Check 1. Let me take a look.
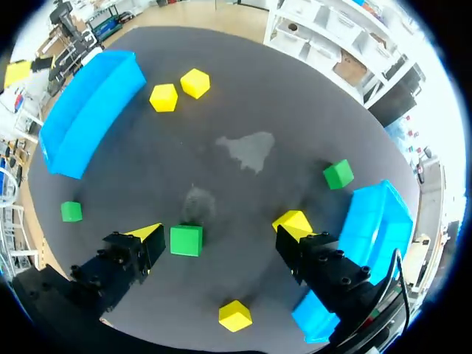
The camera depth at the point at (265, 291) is 15 centimeters.
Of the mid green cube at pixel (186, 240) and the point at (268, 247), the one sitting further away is the point at (268, 247).
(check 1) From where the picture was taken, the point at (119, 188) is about 18 centimeters away.
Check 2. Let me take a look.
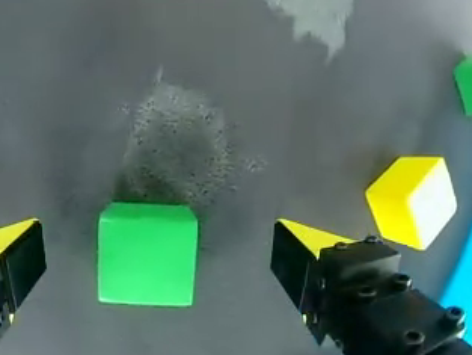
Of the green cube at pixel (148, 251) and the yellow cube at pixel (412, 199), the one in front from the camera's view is the green cube.
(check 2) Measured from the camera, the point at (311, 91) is 13 centimeters away.
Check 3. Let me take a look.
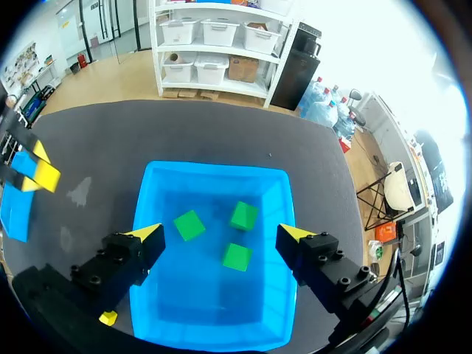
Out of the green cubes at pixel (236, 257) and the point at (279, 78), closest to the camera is the green cubes at pixel (236, 257).
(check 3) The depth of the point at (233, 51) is 97 centimeters.
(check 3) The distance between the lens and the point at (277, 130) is 31 centimeters.
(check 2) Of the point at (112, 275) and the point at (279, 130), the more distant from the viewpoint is the point at (279, 130).
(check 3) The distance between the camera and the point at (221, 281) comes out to 17 centimeters.
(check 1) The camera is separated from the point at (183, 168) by 19 centimeters.
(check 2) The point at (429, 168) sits 12 centimeters from the camera.
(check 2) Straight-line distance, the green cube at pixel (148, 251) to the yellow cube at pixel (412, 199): 10 centimeters.
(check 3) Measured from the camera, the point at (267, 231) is 20 centimeters away.
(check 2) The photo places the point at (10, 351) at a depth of 11 centimeters.
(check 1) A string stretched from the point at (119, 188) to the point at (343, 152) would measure 34 centimeters.
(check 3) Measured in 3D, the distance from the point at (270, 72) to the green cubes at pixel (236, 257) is 169 centimeters.
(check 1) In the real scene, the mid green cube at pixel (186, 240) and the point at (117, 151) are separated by 17 centimeters, point to point.
